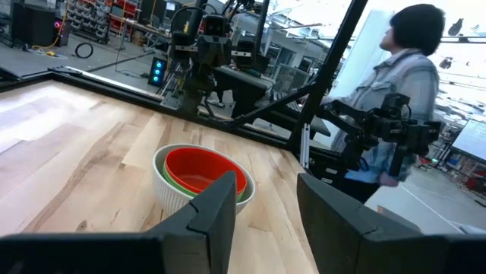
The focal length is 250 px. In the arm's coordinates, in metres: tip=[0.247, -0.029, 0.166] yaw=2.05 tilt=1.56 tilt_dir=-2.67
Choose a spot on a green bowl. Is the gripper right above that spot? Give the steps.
Green bowl: pixel (174, 183)
Where the gripper would land: below the image
Gap right in the image ≈ -0.055 m
Gap up in the image ≈ 0.173 m
Image right, in the arm's axes = (cos(yaw), sin(yaw)) = (cos(2.05), sin(2.05)) = (-0.461, 0.887)
Image up, in the arm's axes = (-sin(yaw), cos(yaw)) = (-0.887, -0.461)
Move = gap right × image right + gap up × image up = -0.055 × (-0.461, 0.887) + 0.173 × (-0.887, -0.461) = (-0.128, -0.129) m
Target = tip + move = (0.247, -0.029) + (-0.128, -0.129) = (0.119, -0.158) m
Distance to move = √((-0.128)² + (-0.129)²) = 0.182 m
Lined up (within 0.02 m)? 0.182 ≥ 0.02, so no
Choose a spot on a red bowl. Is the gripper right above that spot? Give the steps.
Red bowl: pixel (203, 170)
Where the gripper would land: below the image
Gap right in the image ≈ -0.025 m
Gap up in the image ≈ 0.266 m
Image right, in the arm's axes = (cos(yaw), sin(yaw)) = (cos(2.05), sin(2.05)) = (-0.461, 0.887)
Image up, in the arm's axes = (-sin(yaw), cos(yaw)) = (-0.887, -0.461)
Move = gap right × image right + gap up × image up = -0.025 × (-0.461, 0.887) + 0.266 × (-0.887, -0.461) = (-0.224, -0.145) m
Target = tip + move = (0.247, -0.029) + (-0.224, -0.145) = (0.023, -0.174) m
Distance to move = √((-0.224)² + (-0.145)²) = 0.267 m
Lined up (within 0.02 m)? 0.267 ≥ 0.02, so no
